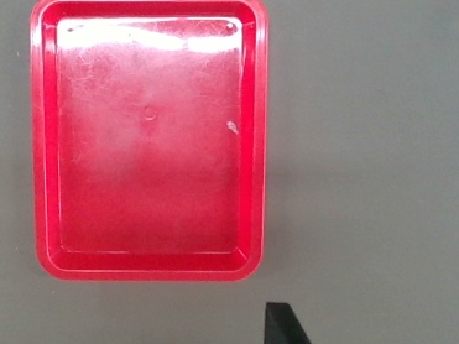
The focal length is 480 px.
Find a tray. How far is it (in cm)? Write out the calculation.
Location: (150, 79)
Endpoints: (34, 135), (265, 135)
Apparent size = 265 - 34 = 231 px
True size ≈ 26.4 cm
Depth = focal length × true size / apparent size = 480 × 26.4 / 231 = 54.9 cm
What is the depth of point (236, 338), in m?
0.601
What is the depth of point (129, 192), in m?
0.583
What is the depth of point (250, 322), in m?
0.598
